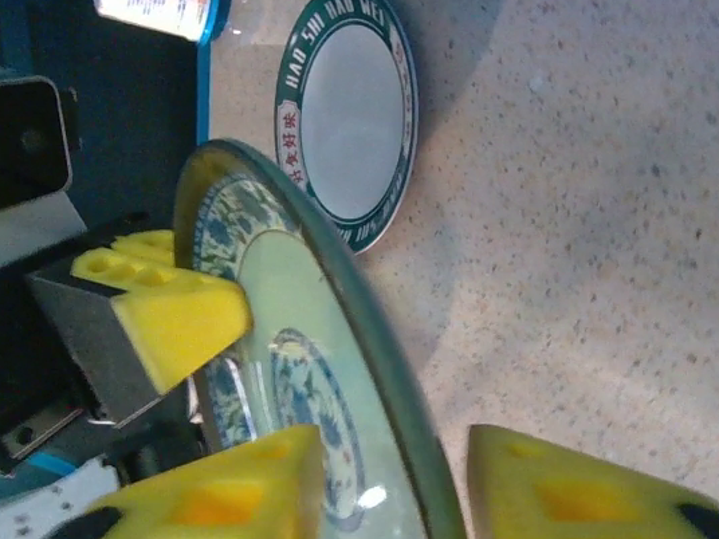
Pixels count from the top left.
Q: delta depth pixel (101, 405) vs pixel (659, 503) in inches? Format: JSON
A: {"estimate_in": 5.4}
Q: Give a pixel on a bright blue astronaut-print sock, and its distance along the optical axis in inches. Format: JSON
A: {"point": null, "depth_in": null}
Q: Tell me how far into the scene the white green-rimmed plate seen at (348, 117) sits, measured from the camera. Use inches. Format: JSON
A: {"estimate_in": 14.4}
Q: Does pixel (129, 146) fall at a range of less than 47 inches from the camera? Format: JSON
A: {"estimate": true}
